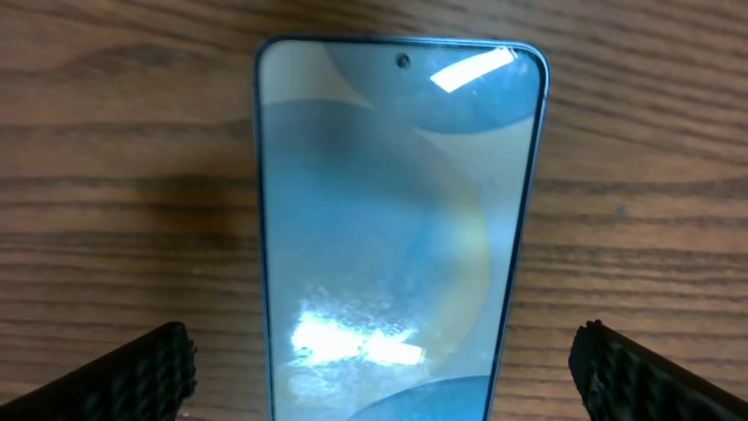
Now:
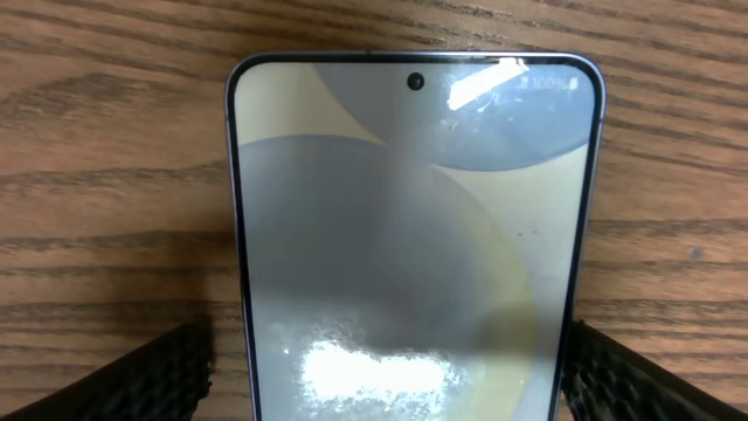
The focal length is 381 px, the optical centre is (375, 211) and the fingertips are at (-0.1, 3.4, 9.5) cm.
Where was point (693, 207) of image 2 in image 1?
[619, 172]
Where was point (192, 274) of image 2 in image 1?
[217, 212]
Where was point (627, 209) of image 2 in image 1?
[567, 172]
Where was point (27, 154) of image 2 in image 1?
[86, 107]
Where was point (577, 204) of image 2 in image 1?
[525, 163]
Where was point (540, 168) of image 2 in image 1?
[496, 133]
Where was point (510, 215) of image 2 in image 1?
[472, 170]
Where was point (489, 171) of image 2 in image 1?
[457, 134]
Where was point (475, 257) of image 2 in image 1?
[444, 202]
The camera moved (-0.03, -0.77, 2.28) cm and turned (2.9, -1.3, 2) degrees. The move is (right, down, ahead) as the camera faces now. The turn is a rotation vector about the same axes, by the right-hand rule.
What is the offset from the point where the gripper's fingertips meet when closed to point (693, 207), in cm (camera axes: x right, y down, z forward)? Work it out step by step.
In image 1: (619, 172)
Lens distortion: small
Without the rotation = (619, 172) rotated by (-2.9, 1.3, -2) degrees = (629, 182)
Disparity in x = 629 − 693 = -64 px
Pixels from centre = 629 − 375 = 254 px
Depth = (focal length × move right − pixels from centre × move ahead) ÷ disparity = (381 × (-0.03) − 254 × 2.28) ÷ (-64) = (-11.43 − 579.12) ÷ (-64) = -590.55 ÷ (-64) = 9.2 cm
Right of the camera = (x − centre x) × depth ÷ focal length = (693 − 375) × 9.2 ÷ 381 = 7.7 cm
Down from the camera = (y − centre y) × depth ÷ focal length = (207 − 211) × 9.2 ÷ 381 = -0.1 cm
From the fingertips = (right, down, depth) − fingertips = (7.7, -0.1, 9.2) − (-0.1, 3.4, 9.5) = (7.8, -3.5, -0.3) cm
Between the fingers? no
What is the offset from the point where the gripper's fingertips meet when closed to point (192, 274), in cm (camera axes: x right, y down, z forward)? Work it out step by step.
In image 1: (217, 212)
Lens distortion: small
Without the rotation = (217, 212) rotated by (-2.9, 1.3, -2) degrees = (227, 237)
Disparity in y = 237 − 274 = -37 px
Pixels from centre = 237 − 211 = 26 px
Depth = (focal length × move down − pixels from centre × move ahead) ÷ disparity = (381 × (-0.77) − 26 × 2.28) ÷ (-37) = (-293.37 − 59.28) ÷ (-37) = -352.65 ÷ (-37) = 9.5 cm
Right of the camera = (x − centre x) × depth ÷ focal length = (192 − 375) × 9.5 ÷ 381 = -4.6 cm
Down from the camera = (y − centre y) × depth ÷ focal length = (274 − 211) × 9.5 ÷ 381 = 1.6 cm
From the fingertips = (right, down, depth) − fingertips = (-4.6, 1.6, 9.5) − (-0.1, 3.4, 9.5) = (-4.5, -1.8, 0.0) cm
Between the fingers? maybe
